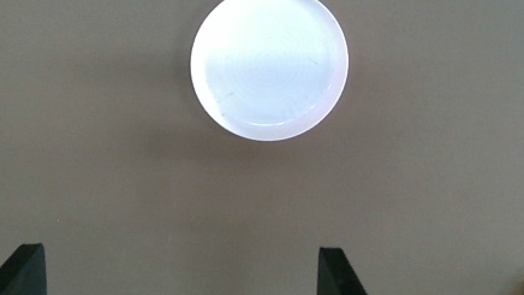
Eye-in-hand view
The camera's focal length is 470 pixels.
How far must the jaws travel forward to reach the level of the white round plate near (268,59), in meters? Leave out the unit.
0.399
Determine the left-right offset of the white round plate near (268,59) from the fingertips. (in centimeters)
right by 7.6
